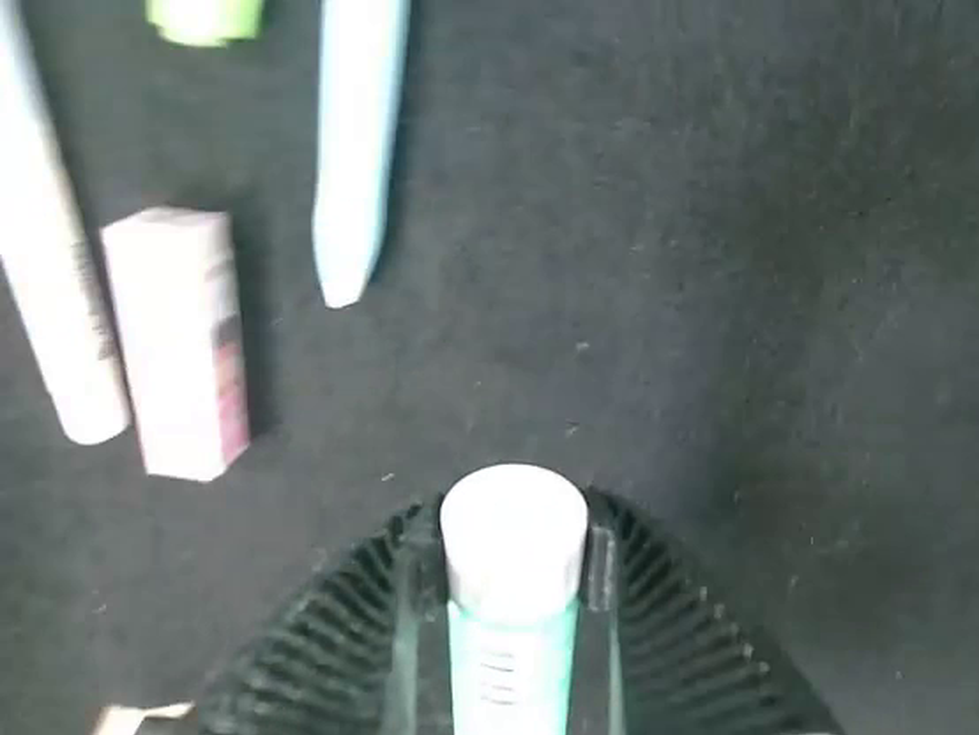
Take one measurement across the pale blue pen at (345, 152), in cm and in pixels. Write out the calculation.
True size: about 1.4 cm
Edges: (319, 151), (393, 154)
Apparent size = sqrt((393 - 319)^2 + (154 - 151)^2) = 74 px
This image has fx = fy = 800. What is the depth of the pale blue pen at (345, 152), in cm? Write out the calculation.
Depth = focal length * true size / apparent size = 800 * 1.4 / 74 = 15.1 cm
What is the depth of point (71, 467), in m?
0.20
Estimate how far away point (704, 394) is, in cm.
18.2
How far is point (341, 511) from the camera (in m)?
0.20
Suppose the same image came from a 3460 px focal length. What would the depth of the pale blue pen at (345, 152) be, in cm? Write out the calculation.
Depth = focal length * true size / apparent size = 3460 * 1.4 / 74 = 65.5 cm
